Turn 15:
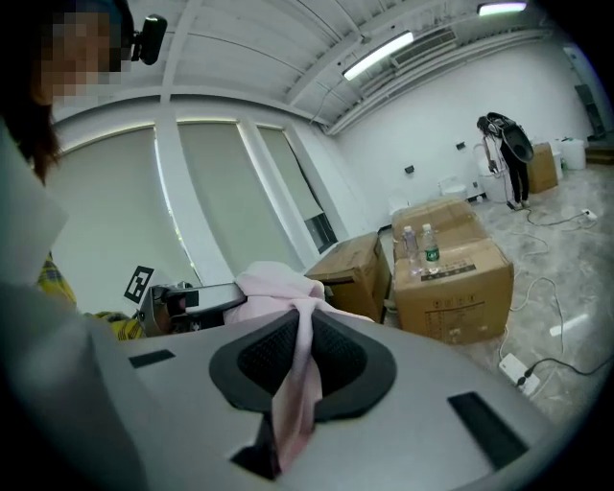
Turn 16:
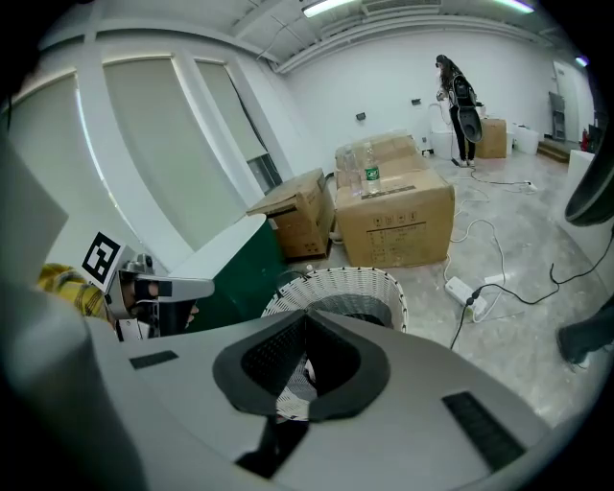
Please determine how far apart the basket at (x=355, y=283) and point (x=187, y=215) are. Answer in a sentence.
It's about 1.28 metres.

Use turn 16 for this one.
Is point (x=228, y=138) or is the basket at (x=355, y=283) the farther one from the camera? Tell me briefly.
Probably point (x=228, y=138).

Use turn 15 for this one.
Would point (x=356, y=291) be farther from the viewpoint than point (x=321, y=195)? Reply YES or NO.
NO.

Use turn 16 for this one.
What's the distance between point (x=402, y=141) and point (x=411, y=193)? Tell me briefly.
0.49 metres or so.

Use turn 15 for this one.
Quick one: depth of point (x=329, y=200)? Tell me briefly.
Somewhere near 2.13 metres.

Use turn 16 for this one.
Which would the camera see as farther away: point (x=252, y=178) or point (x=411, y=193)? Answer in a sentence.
Point (x=252, y=178) sits farther back.

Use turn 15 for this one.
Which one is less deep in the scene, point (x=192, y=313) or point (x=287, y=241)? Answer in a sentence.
Point (x=192, y=313) sits closer.

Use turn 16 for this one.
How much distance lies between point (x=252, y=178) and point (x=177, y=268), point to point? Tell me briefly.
Somewhere around 1.05 metres.

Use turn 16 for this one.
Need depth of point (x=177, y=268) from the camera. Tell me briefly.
Estimated at 0.73 metres.

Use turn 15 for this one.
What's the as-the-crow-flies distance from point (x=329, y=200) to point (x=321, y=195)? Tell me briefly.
Around 0.15 metres, point to point.

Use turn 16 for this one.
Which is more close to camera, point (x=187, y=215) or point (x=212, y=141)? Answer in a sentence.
I'd say point (x=187, y=215).

